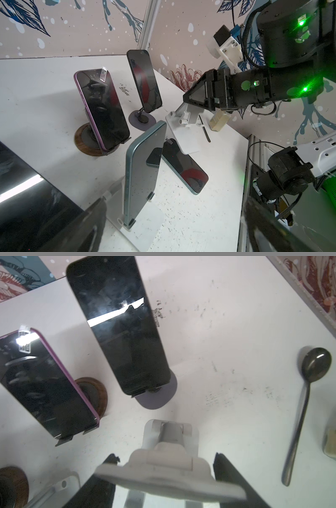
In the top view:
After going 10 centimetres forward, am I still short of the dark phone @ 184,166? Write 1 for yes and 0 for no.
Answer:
1
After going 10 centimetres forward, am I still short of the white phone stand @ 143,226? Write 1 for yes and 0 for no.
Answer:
0
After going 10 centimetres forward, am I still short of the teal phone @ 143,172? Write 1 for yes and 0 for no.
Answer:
0
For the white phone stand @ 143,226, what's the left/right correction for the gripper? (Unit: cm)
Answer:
left by 5.0
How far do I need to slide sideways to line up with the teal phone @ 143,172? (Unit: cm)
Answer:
left by 3.7
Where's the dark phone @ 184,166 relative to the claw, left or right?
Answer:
right
